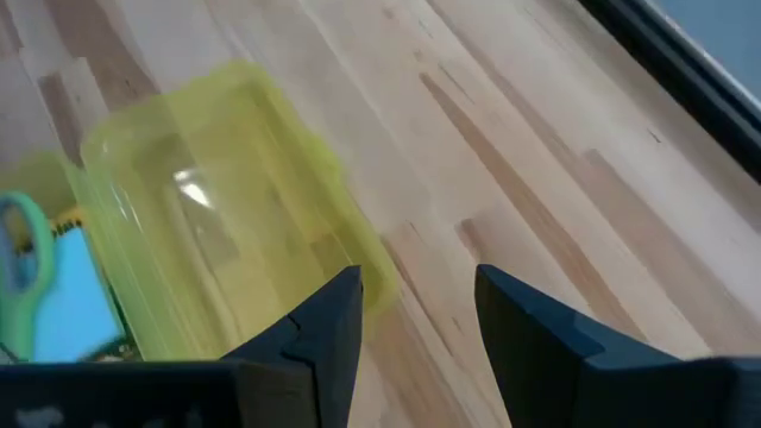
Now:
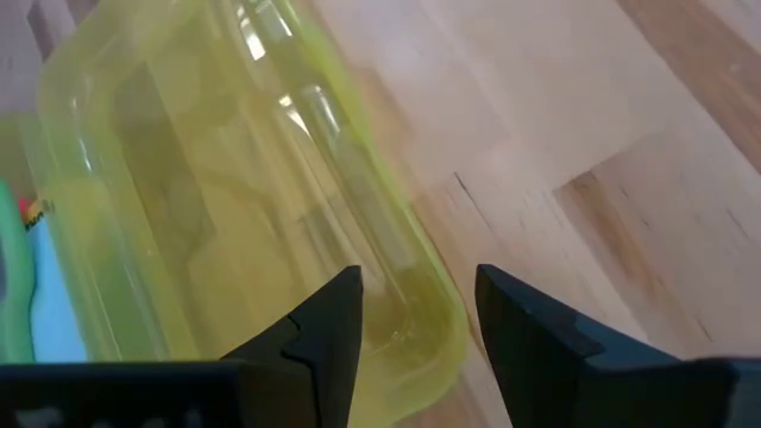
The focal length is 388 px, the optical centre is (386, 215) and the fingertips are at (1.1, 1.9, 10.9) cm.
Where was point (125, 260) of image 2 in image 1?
[160, 271]
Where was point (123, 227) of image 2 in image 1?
[154, 247]
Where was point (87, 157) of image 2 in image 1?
[116, 193]
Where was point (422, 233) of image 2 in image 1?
[390, 257]
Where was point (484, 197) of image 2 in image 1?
[424, 234]
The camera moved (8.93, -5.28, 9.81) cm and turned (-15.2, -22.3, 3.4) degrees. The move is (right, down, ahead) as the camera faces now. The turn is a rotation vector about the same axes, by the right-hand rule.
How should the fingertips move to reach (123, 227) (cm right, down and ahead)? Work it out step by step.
Match in image 1: (154, 247)
Lens distortion: small
With the camera's turn undone = (154, 247) rotated by (15.2, 22.3, -3.4) degrees = (326, 153)
Parallax in x = 326 - 123 = 203 px
Pixels from centre = 326 - 386 = -60 px
Depth = (focal length * move right - pixels from centre * move ahead) / parallax = (388 * 8.93 - (-60) * 9.81) / 203 = (3464.84 - (-588.6)) / 203 = 4053.44 / 203 = 20.0 cm
Right of the camera = (x - centre x) * depth / focal length = (123 - 386) * 20.0 / 388 = -13.6 cm
Down from the camera = (y - centre y) * depth / focal length = (227 - 215) * 20.0 / 388 = 0.6 cm
From the fingertips = (right, down, depth) - fingertips = (-13.6, 0.6, 20.0) - (1.1, 1.9, 10.9) = (-14.7, -1.3, 9.1) cm
If I closed now, would that point be between the fingertips? no
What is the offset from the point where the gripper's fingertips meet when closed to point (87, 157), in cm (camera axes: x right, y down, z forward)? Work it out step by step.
Match in image 1: (116, 193)
Lens distortion: small
With the camera's turn undone = (116, 193) rotated by (15.2, 22.3, -3.4) degrees = (290, 107)
Parallax in x = 290 - 87 = 203 px
Pixels from centre = 290 - 386 = -96 px
Depth = (focal length * move right - pixels from centre * move ahead) / parallax = (388 * 8.93 - (-96) * 9.81) / 203 = (3464.84 - (-941.76)) / 203 = 4406.6 / 203 = 21.7 cm
Right of the camera: about -16.9 cm
Down from the camera: about -3.3 cm
From the fingertips = (right, down, depth) - fingertips = (-16.9, -3.3, 21.7) - (1.1, 1.9, 10.9) = (-18.0, -5.2, 10.8) cm
If I closed now, would that point be between the fingertips? no
